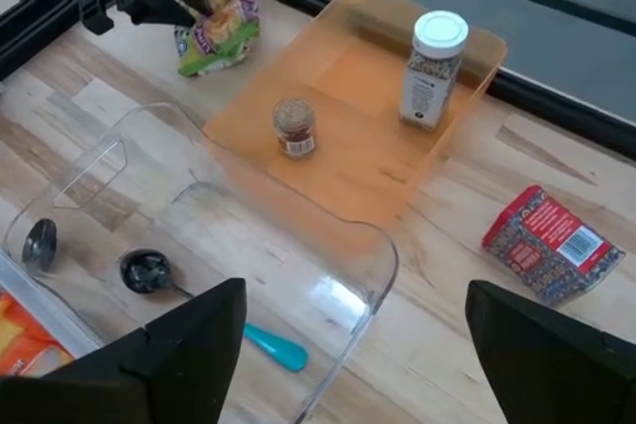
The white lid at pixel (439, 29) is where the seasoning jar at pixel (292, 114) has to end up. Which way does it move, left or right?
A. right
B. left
A. right
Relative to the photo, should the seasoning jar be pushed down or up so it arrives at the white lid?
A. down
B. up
B. up
